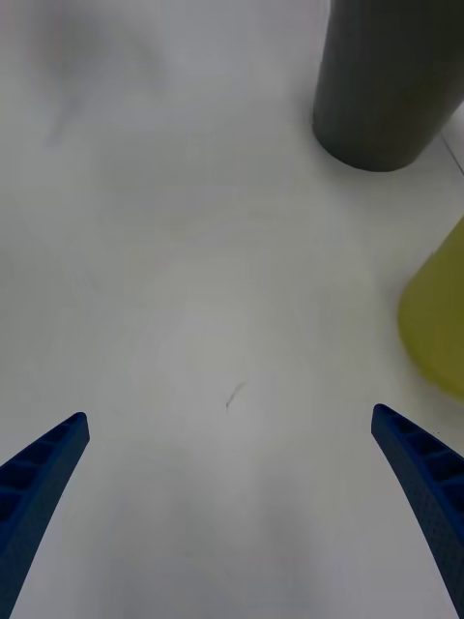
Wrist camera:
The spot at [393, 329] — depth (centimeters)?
about 39.7 centimeters
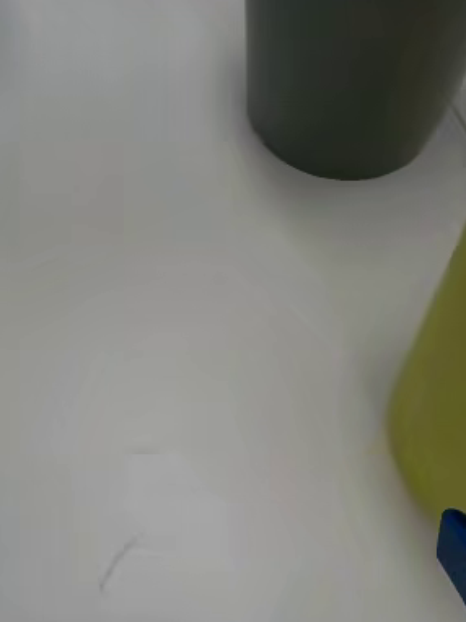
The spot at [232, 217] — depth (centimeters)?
about 49.7 centimeters
